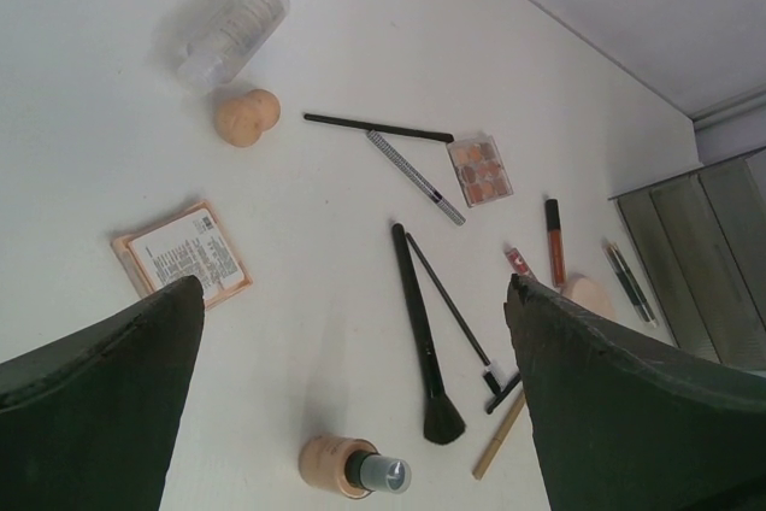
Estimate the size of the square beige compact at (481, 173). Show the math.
Physical size: about 7.0 cm
Opposite edges: (468, 139), (491, 200)
Size in pixels = sqrt((491 - 468)^2 + (200 - 139)^2) = 65 px
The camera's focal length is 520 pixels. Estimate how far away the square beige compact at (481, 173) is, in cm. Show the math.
Depth = focal length * physical size / size in pixels = 520 * 7.0 / 65 = 56.0 cm
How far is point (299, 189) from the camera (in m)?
0.426
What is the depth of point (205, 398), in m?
0.343
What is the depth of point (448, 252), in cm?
50.0
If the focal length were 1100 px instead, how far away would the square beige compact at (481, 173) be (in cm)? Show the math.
Depth = focal length * physical size / size in pixels = 1100 * 7.0 / 65 = 118.5 cm
